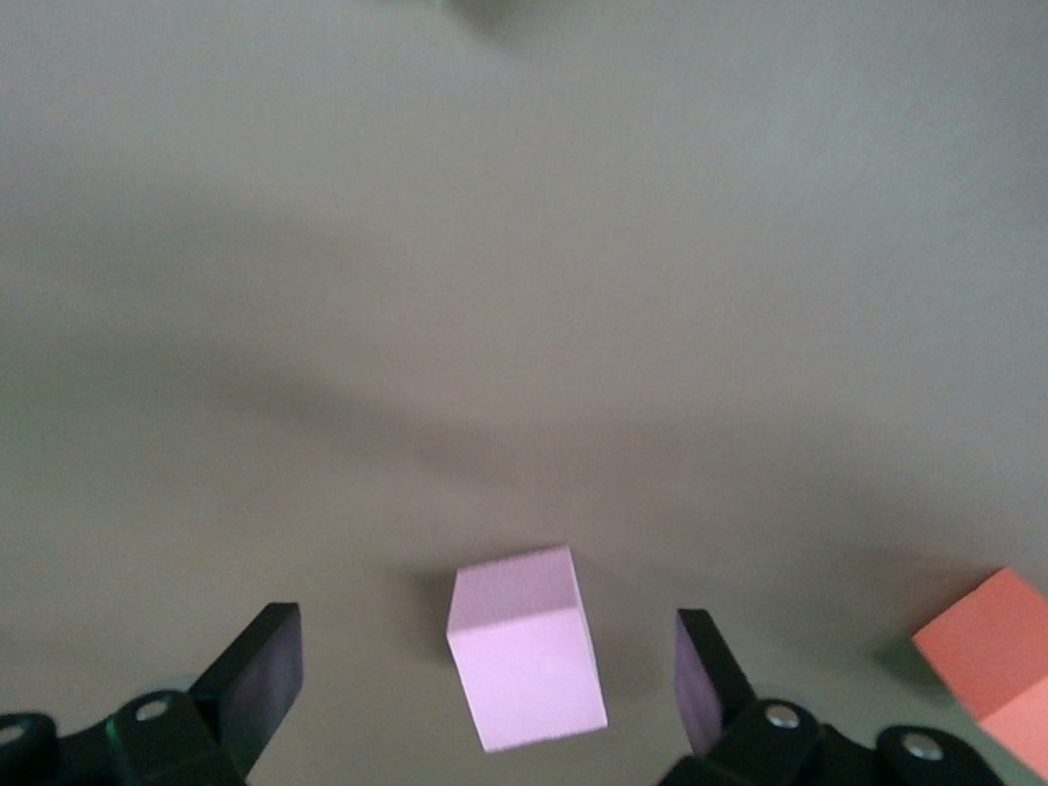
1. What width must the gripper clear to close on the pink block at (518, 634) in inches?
2.3 inches
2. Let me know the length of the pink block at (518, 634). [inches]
3.3 inches
